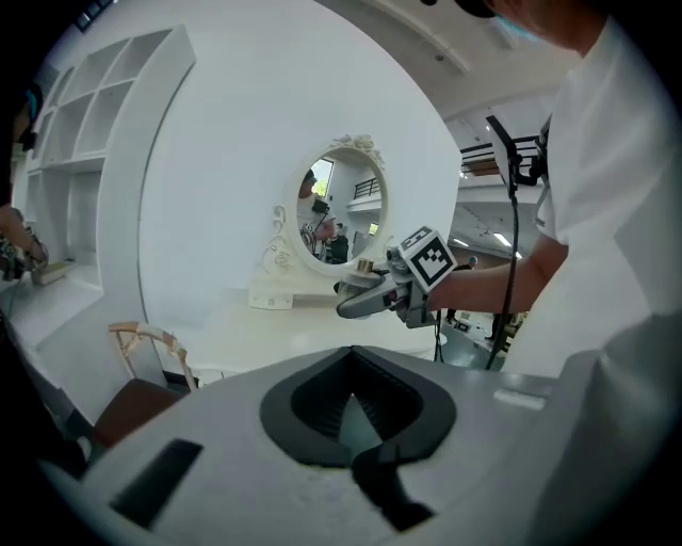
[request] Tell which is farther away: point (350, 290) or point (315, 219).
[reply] point (315, 219)
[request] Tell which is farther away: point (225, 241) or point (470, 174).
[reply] point (470, 174)
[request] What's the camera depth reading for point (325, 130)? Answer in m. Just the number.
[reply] 0.630
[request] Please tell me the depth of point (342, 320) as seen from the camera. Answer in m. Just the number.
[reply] 0.697
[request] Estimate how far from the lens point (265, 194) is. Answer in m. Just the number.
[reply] 0.647
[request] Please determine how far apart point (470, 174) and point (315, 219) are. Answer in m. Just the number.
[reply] 3.625
